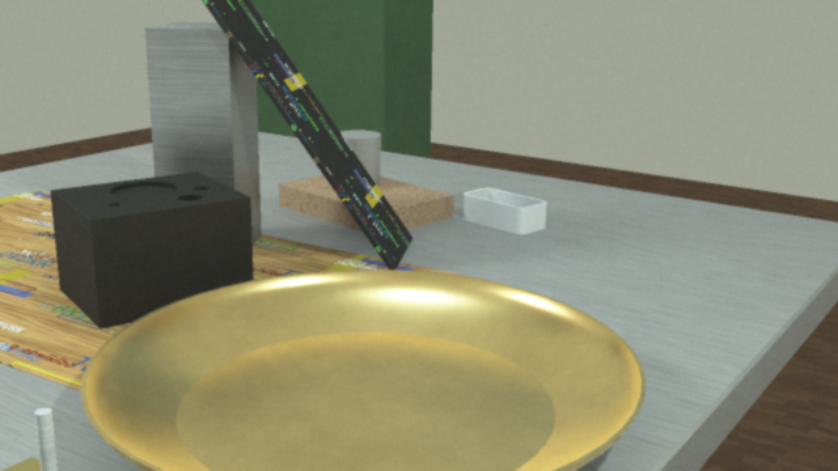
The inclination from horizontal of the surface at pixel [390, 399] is 0 degrees.
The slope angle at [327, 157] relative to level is 55 degrees.
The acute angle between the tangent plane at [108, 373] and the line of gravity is 48 degrees.
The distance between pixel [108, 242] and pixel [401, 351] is 7 in.
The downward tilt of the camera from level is 17 degrees.
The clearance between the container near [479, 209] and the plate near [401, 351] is 7 in.
